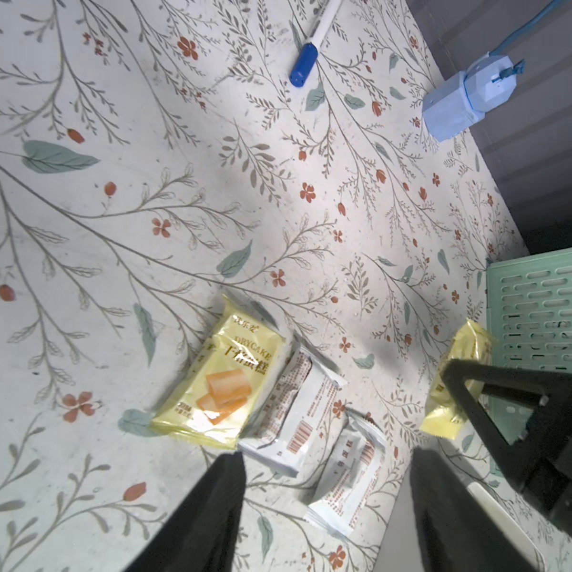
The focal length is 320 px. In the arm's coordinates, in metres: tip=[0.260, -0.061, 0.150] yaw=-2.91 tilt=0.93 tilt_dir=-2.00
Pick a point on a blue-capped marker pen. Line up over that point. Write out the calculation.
Blue-capped marker pen: pixel (303, 66)
Where the gripper would land: (192, 415)
Error right in the picture ≈ 0.071 m
Error up in the picture ≈ 0.266 m
Picture right, in the arm's axes = (cos(yaw), sin(yaw)) = (cos(-2.91), sin(-2.91)) = (-0.973, -0.230)
Picture up, in the arm's axes = (-sin(yaw), cos(yaw)) = (0.230, -0.973)
Move = error right × picture right + error up × picture up = 0.071 × (-0.973, -0.230) + 0.266 × (0.230, -0.973) = (-0.008, -0.275) m
New position = tip + move = (0.260, -0.061) + (-0.008, -0.275) = (0.252, -0.336) m
Distance to move = √((-0.008)² + (-0.275)²) = 0.275 m
Lined up already (within 0.02 m)? 0.275 ≥ 0.02, so no
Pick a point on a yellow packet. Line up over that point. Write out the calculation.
Yellow packet: pixel (205, 412)
Where the gripper would land: (192, 415)
Error right in the picture ≈ 0.007 m
Error up in the picture ≈ 0.002 m
Picture right, in the arm's axes = (cos(yaw), sin(yaw)) = (cos(-2.91), sin(-2.91)) = (-0.973, -0.230)
Picture up, in the arm's axes = (-sin(yaw), cos(yaw)) = (0.230, -0.973)
Move = error right × picture right + error up × picture up = 0.007 × (-0.973, -0.230) + 0.002 × (0.230, -0.973) = (-0.006, -0.004) m
New position = tip + move = (0.260, -0.061) + (-0.006, -0.004) = (0.254, -0.065) m
Distance to move = √((-0.006)² + (-0.004)²) = 0.007 m
Lined up already (within 0.02 m)? 0.007 < 0.02, so yes
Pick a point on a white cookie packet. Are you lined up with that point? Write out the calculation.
White cookie packet: pixel (357, 455)
Where the gripper would land: (192, 415)
Error right in the picture ≈ 0.128 m
Error up in the picture ≈ -0.040 m
Picture right, in the arm's axes = (cos(yaw), sin(yaw)) = (cos(-2.91), sin(-2.91)) = (-0.973, -0.230)
Picture up, in the arm's axes = (-sin(yaw), cos(yaw)) = (0.230, -0.973)
Move = error right × picture right + error up × picture up = 0.128 × (-0.973, -0.230) + (-0.040) × (0.230, -0.973) = (-0.134, 0.009) m
New position = tip + move = (0.260, -0.061) + (-0.134, 0.009) = (0.126, -0.052) m
Distance to move = √((-0.134)² + 0.009²) = 0.134 m
Lined up (within 0.02 m)? 0.134 ≥ 0.02, so no
